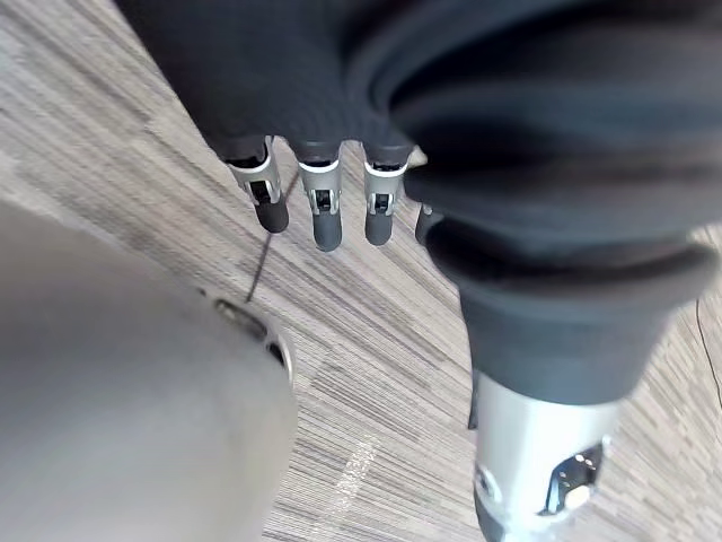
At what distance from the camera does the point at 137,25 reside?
6.4 centimetres

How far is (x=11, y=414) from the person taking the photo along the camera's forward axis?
9.6 centimetres

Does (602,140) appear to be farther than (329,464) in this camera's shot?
No

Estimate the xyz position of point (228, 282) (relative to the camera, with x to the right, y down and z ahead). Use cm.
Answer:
(-22.6, 0.0, 53.9)

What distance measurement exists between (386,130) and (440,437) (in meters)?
0.793

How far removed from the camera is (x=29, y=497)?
0.308 feet

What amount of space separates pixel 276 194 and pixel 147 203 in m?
0.417

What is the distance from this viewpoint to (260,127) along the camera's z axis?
96 millimetres

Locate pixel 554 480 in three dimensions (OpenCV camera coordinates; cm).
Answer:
(4.5, 4.9, 8.6)

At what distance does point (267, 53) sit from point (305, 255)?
1.777 ft

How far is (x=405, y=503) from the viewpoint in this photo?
729mm

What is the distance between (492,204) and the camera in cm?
6.2

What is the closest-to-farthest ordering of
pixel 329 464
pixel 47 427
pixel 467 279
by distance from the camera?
pixel 467 279, pixel 47 427, pixel 329 464

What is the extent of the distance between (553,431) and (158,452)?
13.6cm

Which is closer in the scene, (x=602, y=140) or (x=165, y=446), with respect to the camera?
(x=602, y=140)

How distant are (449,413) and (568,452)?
75.2 cm

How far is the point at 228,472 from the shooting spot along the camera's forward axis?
0.554 feet

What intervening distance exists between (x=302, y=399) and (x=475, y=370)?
578 millimetres

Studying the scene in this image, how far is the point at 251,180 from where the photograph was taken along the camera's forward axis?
0.146m

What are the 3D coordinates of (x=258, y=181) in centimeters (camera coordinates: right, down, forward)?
(-4.9, -4.4, 15.0)

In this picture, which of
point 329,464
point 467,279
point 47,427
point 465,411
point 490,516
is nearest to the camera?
point 467,279

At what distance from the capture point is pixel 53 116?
1.425 ft

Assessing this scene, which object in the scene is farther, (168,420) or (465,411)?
(465,411)
